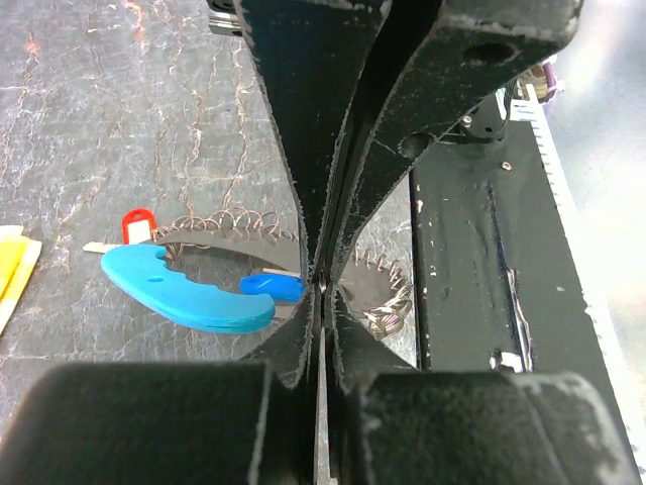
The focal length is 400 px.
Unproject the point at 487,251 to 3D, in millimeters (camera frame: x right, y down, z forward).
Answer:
(115, 5, 288)

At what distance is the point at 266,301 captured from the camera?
0.156 meters

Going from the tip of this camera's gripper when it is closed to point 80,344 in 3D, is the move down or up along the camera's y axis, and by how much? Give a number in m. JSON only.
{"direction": "down", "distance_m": 0.042}

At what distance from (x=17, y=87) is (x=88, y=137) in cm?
9.9

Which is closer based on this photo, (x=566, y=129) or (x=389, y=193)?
(x=389, y=193)

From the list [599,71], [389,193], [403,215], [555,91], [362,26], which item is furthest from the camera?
[599,71]

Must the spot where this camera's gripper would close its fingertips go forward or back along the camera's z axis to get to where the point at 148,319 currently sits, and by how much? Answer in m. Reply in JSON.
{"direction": "forward", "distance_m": 0.099}

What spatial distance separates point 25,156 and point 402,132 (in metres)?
0.343

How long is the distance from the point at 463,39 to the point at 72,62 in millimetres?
436

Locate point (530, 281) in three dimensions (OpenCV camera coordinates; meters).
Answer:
(0.141, 0.026, 0.276)

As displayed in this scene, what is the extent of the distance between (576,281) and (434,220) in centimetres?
10.7

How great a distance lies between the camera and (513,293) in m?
0.269

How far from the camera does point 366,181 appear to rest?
10.4cm

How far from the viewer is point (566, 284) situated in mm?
276

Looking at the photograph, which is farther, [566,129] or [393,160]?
[566,129]

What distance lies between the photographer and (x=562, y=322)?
0.854 ft

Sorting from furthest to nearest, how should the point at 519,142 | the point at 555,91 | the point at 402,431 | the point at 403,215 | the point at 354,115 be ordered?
the point at 555,91
the point at 519,142
the point at 403,215
the point at 354,115
the point at 402,431

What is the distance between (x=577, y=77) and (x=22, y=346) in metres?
0.528

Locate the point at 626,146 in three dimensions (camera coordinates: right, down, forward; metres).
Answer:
(0.270, -0.089, 0.356)

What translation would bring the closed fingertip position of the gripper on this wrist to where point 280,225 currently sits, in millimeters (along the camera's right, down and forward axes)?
(-34, -32, 142)

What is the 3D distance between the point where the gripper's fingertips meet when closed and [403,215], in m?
0.169

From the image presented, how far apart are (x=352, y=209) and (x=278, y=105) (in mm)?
42

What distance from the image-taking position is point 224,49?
398 millimetres

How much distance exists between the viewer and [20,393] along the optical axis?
0.728 feet

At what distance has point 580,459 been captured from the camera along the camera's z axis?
0.029m

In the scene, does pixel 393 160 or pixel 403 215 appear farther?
pixel 403 215

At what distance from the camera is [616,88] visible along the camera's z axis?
0.399 metres
